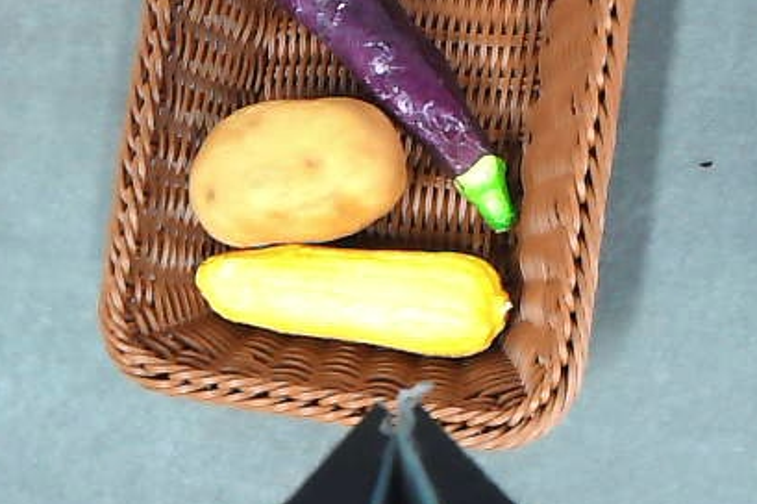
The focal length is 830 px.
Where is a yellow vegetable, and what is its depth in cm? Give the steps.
Position in the image: (415, 301)
Opposite edges: (196, 285), (509, 309)
Span in the image = √((509 − 196)² + (309 − 285)²) = 314 px
True span ≈ 13.4 cm
Depth = focal length × true span ÷ span in the image = 830 × 13.4 ÷ 314 = 35.4 cm
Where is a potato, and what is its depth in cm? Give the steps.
Position in the image: (291, 169)
Opposite edges: (190, 177), (405, 164)
Span in the image = √((405 − 190)² + (177 − 164)²) = 215 px
True span ≈ 8.8 cm
Depth = focal length × true span ÷ span in the image = 830 × 8.8 ÷ 215 = 34.0 cm
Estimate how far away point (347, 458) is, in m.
0.108
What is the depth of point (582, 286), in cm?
30.5
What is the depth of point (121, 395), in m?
0.407
